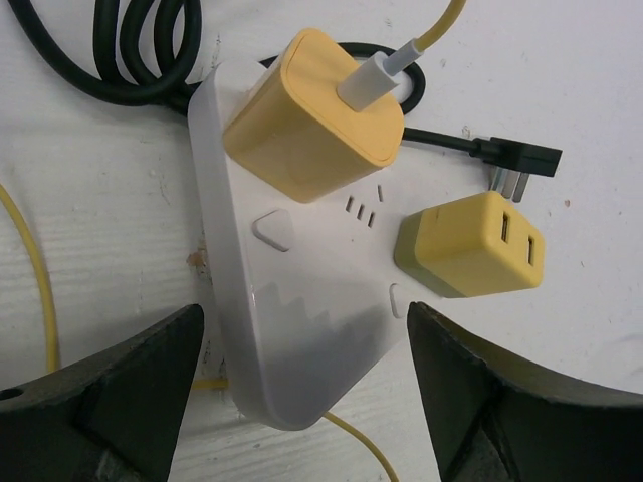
To close up the packing gap between the gripper and the yellow plug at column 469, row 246, which direction should the yellow plug be pushed, as seen from the camera, right or left?
Left
Seen from the camera, does reaching the yellow plug from its right put the hand between the white power strip and the yellow plug?
No
